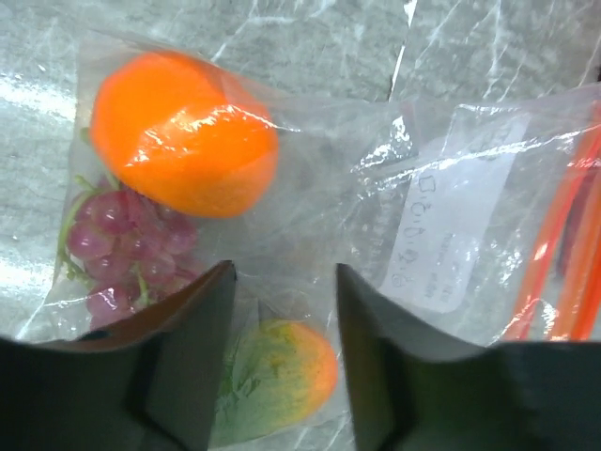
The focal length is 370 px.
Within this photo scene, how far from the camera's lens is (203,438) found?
105mm

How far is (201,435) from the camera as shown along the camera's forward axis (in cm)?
10.3

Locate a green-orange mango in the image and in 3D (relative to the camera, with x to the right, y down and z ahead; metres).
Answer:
(282, 376), at (-0.010, 0.086, 0.213)

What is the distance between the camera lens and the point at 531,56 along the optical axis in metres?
0.32

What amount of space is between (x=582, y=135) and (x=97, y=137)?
417mm

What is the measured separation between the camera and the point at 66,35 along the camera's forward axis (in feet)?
0.60

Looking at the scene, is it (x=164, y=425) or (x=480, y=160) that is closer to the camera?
(x=164, y=425)

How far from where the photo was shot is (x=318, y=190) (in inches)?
9.90

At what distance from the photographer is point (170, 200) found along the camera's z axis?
15.7cm

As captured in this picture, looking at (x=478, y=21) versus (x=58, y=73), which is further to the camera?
(x=478, y=21)

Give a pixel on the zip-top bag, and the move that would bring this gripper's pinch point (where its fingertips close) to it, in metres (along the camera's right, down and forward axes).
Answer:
(451, 178), offset (0.129, -0.057, 0.148)

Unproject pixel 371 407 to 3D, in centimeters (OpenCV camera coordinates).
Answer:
(1.5, 3.8, 7.7)

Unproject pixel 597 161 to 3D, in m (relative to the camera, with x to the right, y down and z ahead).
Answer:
(0.294, -0.066, 0.357)

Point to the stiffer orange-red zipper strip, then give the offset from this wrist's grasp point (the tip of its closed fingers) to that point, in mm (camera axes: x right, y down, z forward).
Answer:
[554, 244], offset (260, -1, 213)

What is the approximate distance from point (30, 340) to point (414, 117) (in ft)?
0.93

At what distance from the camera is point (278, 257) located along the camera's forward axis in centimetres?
24.6

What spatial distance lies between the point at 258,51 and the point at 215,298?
6.63 inches

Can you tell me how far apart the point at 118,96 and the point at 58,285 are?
0.12 meters

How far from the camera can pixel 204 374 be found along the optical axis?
10.4 centimetres

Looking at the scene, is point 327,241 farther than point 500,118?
No
